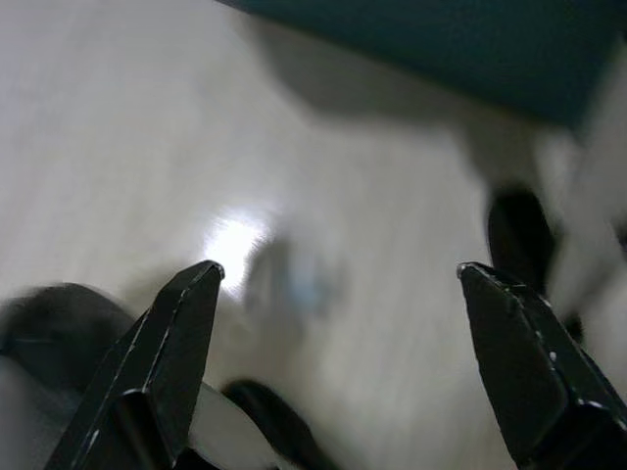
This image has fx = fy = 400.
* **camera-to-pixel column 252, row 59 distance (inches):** 18.3
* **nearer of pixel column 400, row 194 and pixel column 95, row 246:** pixel column 95, row 246
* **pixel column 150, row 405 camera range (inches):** 2.7
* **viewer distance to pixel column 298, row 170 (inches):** 18.2
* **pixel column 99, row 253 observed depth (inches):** 16.1
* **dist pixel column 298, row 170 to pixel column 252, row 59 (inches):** 5.6
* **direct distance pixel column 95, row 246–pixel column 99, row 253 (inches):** 0.3
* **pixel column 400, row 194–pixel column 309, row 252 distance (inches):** 5.2
